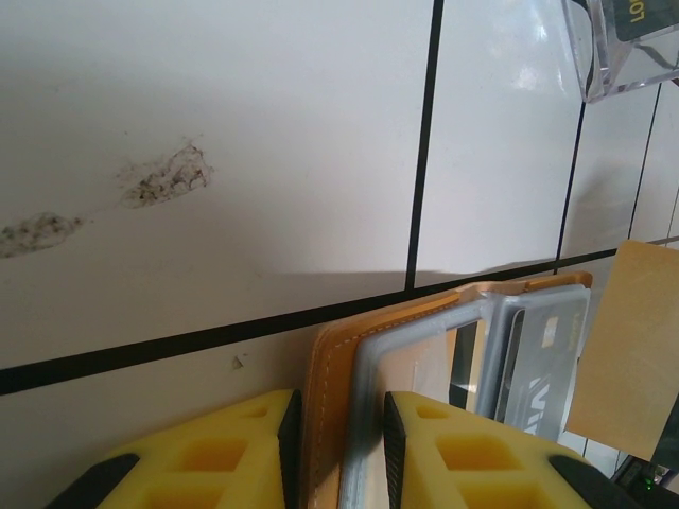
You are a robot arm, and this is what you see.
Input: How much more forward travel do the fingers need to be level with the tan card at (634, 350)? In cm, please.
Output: About 6.5 cm along the axis.
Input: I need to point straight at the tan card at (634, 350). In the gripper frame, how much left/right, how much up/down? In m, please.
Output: The gripper should go 0.118 m to the right and 0.036 m down.
